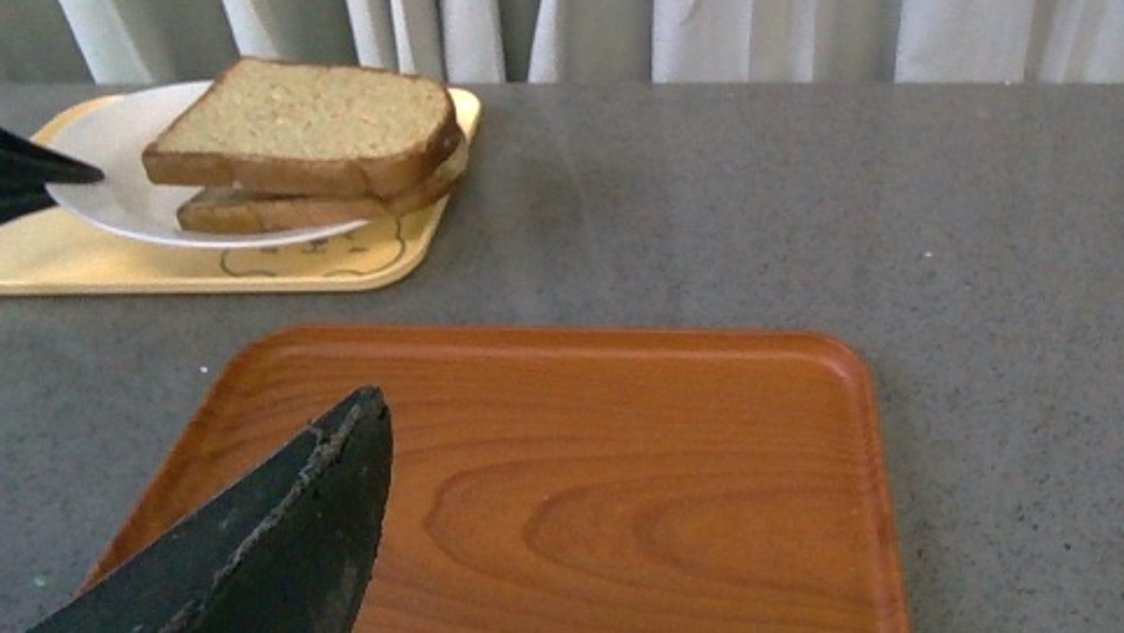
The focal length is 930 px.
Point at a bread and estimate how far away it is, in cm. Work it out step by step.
Position in the image: (292, 129)
Opposite edges: (176, 120), (456, 142)
Size in the image = √((456 − 176)² + (142 − 120)²) = 281 px
Real size ≈ 15.8 cm
Depth = focal length × real size ÷ size in the image = 930 × 15.8 ÷ 281 = 52.3 cm
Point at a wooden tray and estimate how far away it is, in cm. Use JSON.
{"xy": [638, 557], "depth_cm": 36.2}
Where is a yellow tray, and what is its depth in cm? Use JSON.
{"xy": [43, 254], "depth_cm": 53.9}
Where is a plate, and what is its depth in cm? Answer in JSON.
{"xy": [105, 138], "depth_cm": 58.9}
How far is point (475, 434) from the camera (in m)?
0.416
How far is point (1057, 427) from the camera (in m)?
0.419
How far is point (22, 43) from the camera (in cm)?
74.6
